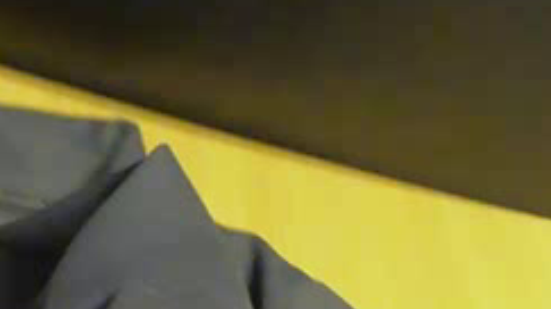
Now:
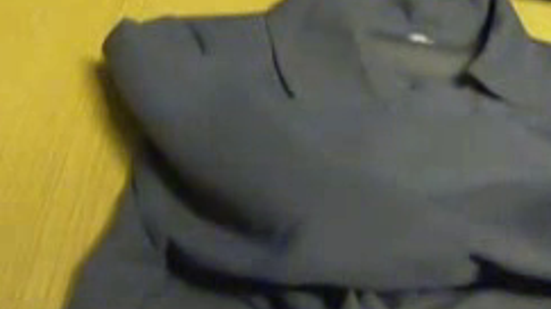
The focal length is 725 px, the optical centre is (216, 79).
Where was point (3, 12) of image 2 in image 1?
out of view
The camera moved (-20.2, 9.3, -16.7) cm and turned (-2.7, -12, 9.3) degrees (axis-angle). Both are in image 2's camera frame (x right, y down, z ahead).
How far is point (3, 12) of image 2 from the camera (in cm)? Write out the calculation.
In image 1: out of view, so can't triangulate
Depth by eye ≈ 51.1 cm
